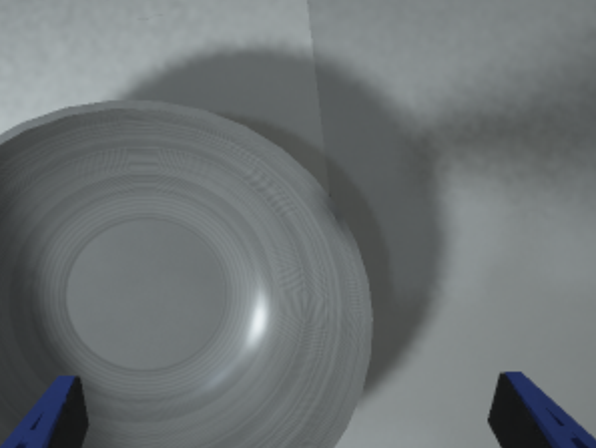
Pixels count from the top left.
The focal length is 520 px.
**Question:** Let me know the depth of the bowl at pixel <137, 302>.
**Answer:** around 25.3 centimeters

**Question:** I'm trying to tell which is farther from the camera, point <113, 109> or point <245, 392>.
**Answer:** point <245, 392>

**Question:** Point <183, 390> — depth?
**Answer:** around 26.6 centimeters

